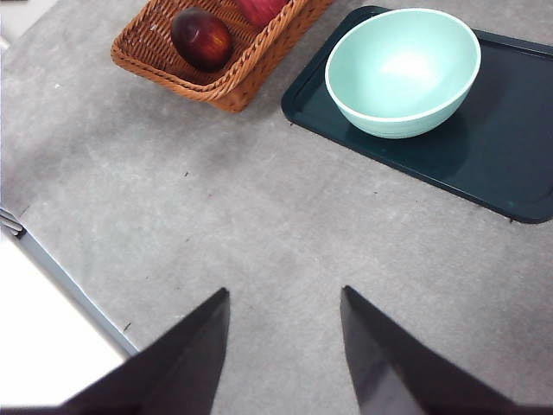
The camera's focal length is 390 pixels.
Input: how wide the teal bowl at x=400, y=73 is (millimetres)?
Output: Approximately 119 millimetres.
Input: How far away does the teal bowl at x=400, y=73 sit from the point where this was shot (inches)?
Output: Close to 14.6 inches.
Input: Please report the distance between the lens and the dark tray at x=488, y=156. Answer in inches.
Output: 12.5 inches, roughly.
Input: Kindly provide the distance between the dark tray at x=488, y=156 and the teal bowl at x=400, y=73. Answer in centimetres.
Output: About 11.5 centimetres apart.
